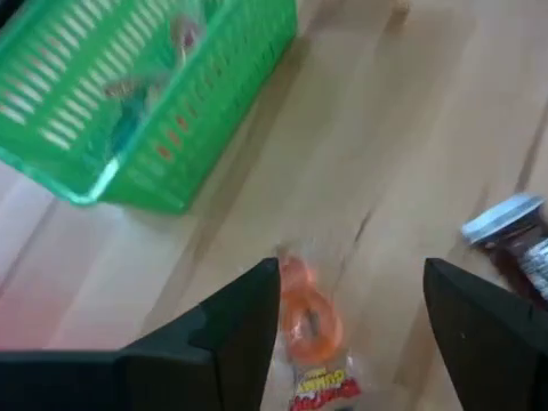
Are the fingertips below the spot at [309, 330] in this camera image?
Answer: no
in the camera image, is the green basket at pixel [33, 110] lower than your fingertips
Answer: no
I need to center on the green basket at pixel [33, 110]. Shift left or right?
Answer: left
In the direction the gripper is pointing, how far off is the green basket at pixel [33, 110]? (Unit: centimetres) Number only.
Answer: 9.9
